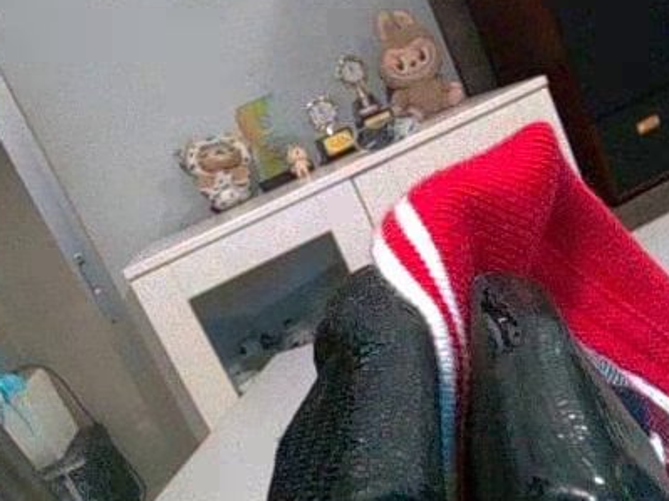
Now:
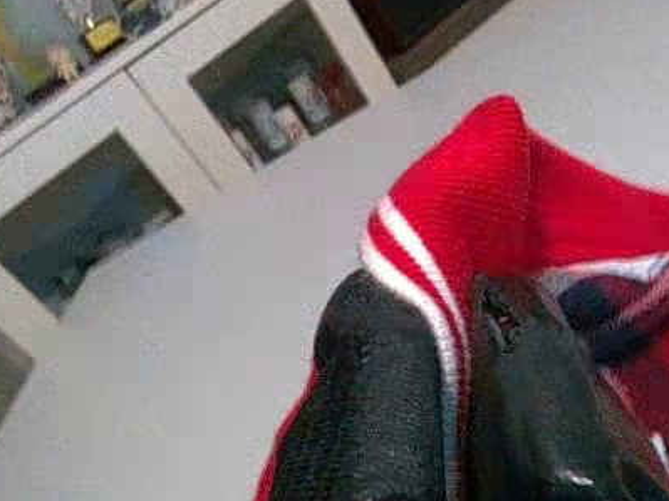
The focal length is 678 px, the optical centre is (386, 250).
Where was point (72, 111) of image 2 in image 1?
[297, 206]
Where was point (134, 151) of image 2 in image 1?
[340, 253]
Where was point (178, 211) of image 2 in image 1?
hidden
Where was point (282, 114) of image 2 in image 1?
hidden
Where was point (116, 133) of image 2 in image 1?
[330, 233]
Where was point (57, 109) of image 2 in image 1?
[285, 202]
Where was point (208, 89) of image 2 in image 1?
hidden
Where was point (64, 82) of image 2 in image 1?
[295, 178]
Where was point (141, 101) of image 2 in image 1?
[358, 209]
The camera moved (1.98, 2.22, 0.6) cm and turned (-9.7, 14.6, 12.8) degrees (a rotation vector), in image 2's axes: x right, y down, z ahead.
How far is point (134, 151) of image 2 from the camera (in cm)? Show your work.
Same point in image 1: (340, 253)
Lens distortion: small
With the camera's turn undone = (340, 253) rotated by (9.7, -14.6, -12.8) degrees = (147, 166)
Parallax in y = 166 - 151 = 15 px
Pixels from centre = 166 - 250 = -84 px
Depth = (focal length * move down - pixels from centre * move ahead) / parallax = (678 * 2.22 - (-84) * 0.6) / 15 = (1505.16 - (-50.4)) / 15 = 1555.56 / 15 = 103.7 cm
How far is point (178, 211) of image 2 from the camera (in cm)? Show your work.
Same point in image 1: hidden, so can't triangulate
Depth by eye: about 115.7 cm
